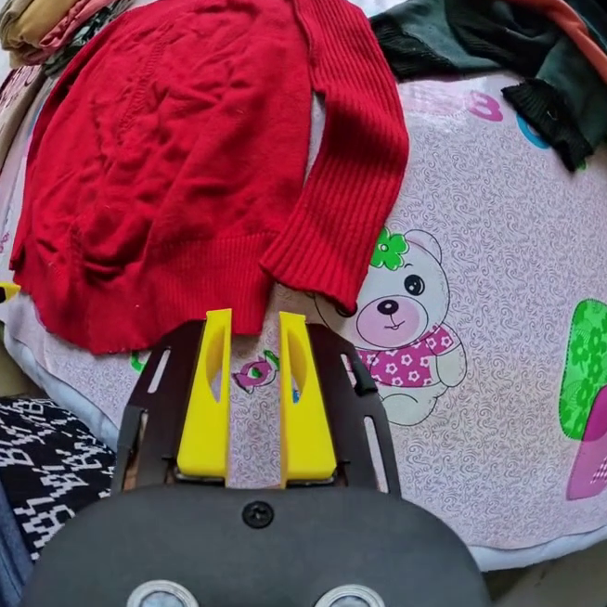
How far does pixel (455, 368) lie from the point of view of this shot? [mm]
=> 141 millimeters
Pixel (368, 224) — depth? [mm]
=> 153 millimeters
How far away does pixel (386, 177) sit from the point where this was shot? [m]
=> 0.154 meters
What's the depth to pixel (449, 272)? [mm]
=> 146 millimeters
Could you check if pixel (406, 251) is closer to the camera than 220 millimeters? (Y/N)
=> Y
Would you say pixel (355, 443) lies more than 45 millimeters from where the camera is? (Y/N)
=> Y
